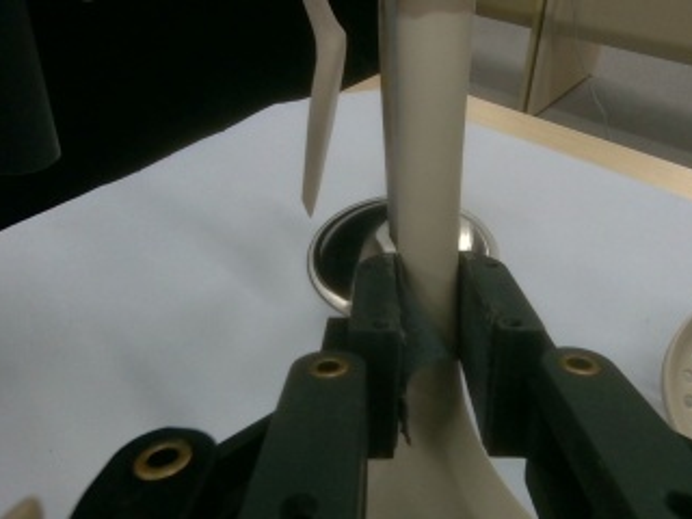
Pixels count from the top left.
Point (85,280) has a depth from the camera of 14.4 in.
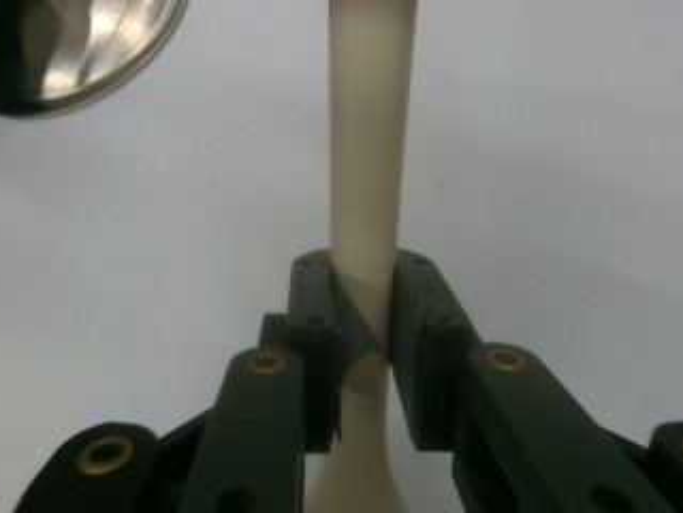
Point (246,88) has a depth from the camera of 8.5 in.
